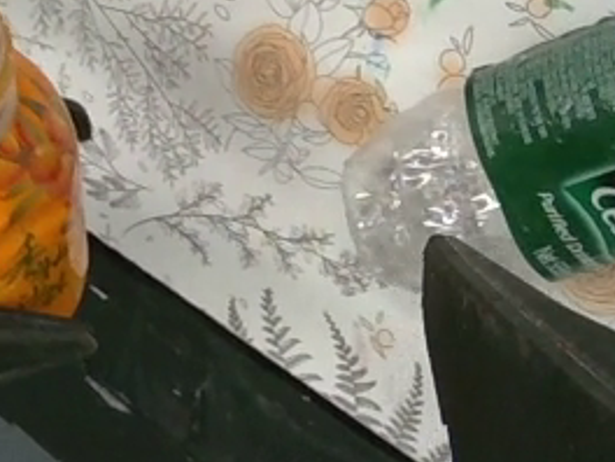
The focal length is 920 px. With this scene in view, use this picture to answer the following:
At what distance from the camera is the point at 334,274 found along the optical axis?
1.243 feet

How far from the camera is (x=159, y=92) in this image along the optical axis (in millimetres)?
409

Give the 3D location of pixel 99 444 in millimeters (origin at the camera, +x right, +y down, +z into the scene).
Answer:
(-107, 108, 468)

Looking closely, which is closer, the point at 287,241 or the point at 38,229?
the point at 38,229

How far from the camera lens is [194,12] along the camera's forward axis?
39.3 cm

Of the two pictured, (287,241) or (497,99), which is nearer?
(497,99)

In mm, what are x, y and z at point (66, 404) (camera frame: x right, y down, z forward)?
(-126, 90, 477)

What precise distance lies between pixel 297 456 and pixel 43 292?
0.693 ft

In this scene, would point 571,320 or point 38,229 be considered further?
point 38,229

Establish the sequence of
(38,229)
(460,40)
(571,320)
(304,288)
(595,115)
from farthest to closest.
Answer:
(304,288) → (460,40) → (595,115) → (38,229) → (571,320)

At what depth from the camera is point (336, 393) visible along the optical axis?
15.25 inches

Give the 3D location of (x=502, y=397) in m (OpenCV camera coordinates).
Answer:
(0.023, 0.020, 0.115)

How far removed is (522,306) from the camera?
0.115 meters

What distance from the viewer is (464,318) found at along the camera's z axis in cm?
13.1

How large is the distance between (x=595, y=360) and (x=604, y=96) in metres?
0.171

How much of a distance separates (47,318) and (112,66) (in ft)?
0.749

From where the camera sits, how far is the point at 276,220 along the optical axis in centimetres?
38.9

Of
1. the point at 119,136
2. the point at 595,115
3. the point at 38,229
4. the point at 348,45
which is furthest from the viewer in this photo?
the point at 119,136

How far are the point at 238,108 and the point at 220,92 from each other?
0.012 m

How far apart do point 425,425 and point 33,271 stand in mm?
203

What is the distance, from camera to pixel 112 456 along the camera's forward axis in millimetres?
464

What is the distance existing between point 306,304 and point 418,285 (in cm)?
5.5

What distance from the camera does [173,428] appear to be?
0.439m
